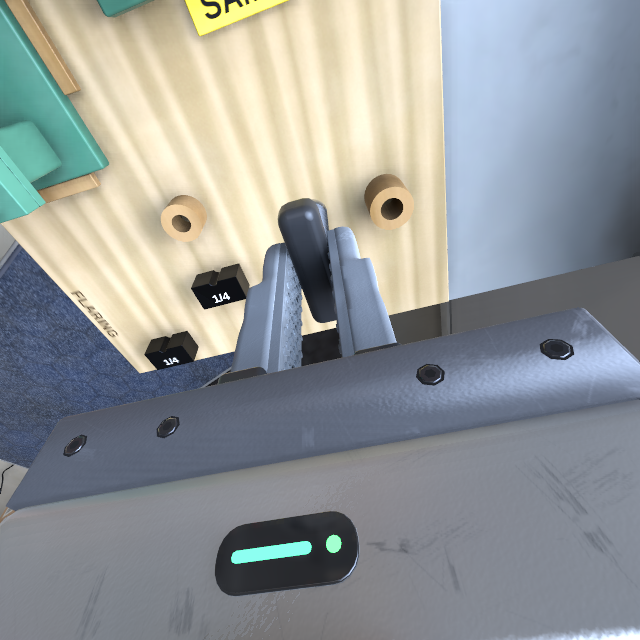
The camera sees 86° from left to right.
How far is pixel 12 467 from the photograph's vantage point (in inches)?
83.19

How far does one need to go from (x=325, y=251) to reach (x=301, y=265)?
0.43 inches

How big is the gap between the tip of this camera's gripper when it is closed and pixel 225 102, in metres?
0.16

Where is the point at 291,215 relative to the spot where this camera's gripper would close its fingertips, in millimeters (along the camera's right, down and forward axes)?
(-7, -10, -26)

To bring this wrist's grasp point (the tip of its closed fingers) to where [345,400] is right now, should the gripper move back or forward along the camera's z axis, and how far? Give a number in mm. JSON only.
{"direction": "back", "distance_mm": 90}

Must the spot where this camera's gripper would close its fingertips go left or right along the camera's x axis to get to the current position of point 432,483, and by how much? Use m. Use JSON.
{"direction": "right", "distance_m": 0.018}

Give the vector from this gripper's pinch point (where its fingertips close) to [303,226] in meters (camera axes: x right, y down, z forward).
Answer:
(-0.003, -0.006, -0.024)

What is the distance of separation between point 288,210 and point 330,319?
0.05 meters

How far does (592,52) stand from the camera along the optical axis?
237 millimetres

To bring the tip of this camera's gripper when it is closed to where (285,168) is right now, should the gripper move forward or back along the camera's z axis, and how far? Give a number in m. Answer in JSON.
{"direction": "forward", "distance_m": 0.114}

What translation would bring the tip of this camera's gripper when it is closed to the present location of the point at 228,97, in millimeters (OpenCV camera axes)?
(-59, -123, 83)

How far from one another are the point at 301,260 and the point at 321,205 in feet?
0.20

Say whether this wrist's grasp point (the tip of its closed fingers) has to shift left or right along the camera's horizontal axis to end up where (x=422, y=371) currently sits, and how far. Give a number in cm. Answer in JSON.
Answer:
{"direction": "right", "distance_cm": 2.1}

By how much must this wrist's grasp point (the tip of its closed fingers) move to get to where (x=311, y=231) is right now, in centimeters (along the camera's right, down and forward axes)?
(0.0, -0.5, -2.3)

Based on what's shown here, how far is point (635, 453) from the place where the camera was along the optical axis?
0.04 meters

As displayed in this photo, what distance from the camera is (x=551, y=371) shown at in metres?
0.05

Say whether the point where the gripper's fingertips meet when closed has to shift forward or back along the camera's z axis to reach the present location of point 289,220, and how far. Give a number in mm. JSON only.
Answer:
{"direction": "back", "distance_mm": 25}

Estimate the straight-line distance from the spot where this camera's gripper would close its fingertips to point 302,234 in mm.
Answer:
23

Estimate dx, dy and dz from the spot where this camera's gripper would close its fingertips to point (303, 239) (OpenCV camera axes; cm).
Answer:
(-0.3, -0.2, -2.1)

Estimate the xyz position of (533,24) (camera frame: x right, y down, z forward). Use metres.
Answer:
(0.141, -0.195, 0.226)
